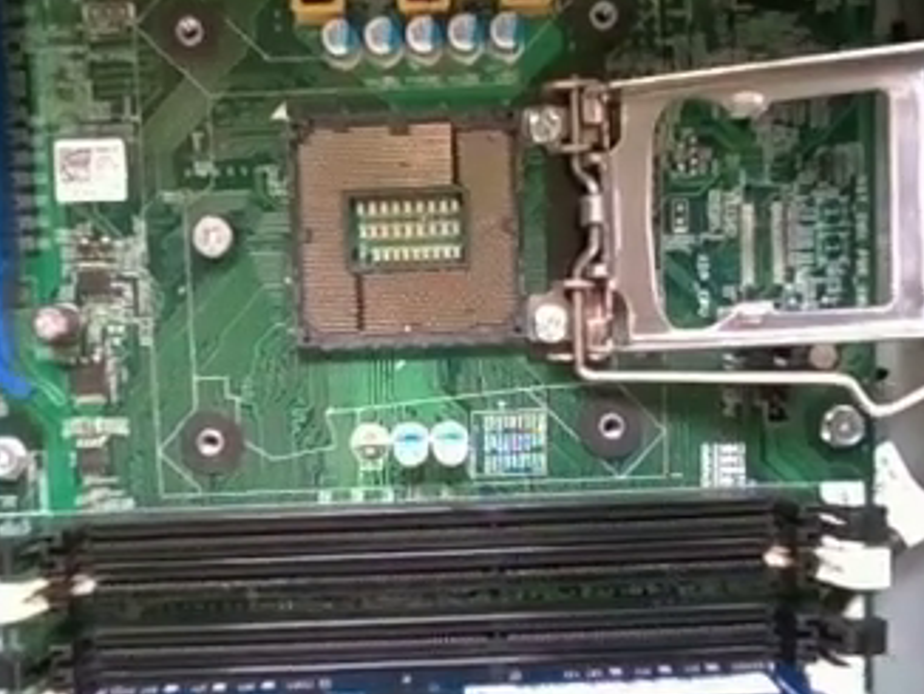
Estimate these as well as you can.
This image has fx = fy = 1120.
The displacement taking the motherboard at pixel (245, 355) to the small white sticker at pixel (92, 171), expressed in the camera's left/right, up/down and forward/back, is 3 centimetres to the left, 3 centimetres up and 0 centimetres back.
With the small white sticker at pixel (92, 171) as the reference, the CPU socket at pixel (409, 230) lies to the right in the picture.
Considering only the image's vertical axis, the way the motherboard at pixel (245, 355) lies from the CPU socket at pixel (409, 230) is down.
